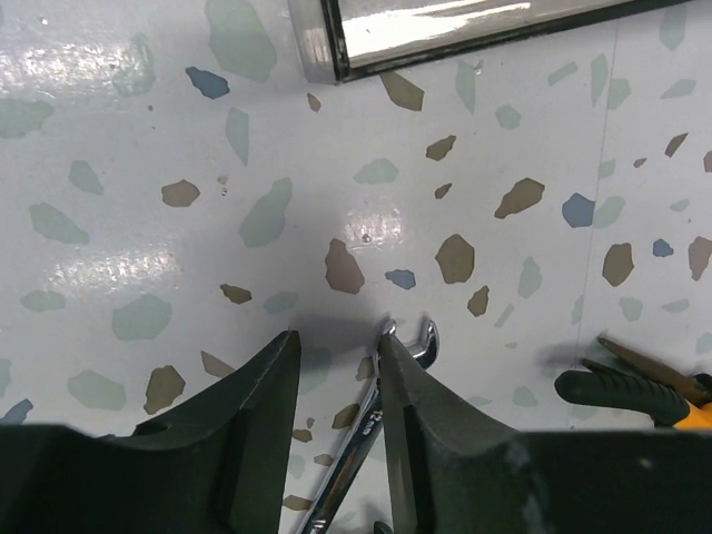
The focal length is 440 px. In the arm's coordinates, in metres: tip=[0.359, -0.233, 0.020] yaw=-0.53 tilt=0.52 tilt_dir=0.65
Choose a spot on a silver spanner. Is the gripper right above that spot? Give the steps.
Silver spanner: at (367, 425)
Where the gripper would land: (335, 333)
Error right in the picture ≈ 0.012 m
Error up in the picture ≈ -0.042 m
Picture right, in the arm's axes = (cos(yaw), sin(yaw)) = (cos(-0.53), sin(-0.53)) = (0.863, -0.506)
Picture up, in the arm's axes = (-sin(yaw), cos(yaw)) = (0.506, 0.863)
Move = error right × picture right + error up × picture up = 0.012 × (0.863, -0.506) + (-0.042) × (0.506, 0.863) = (-0.011, -0.042) m
Target = tip + move = (0.359, -0.233) + (-0.011, -0.042) = (0.348, -0.275) m
Length of the move = √((-0.011)² + (-0.042)²) = 0.043 m
Lined up (within 0.02 m)? 0.043 ≥ 0.02, so no
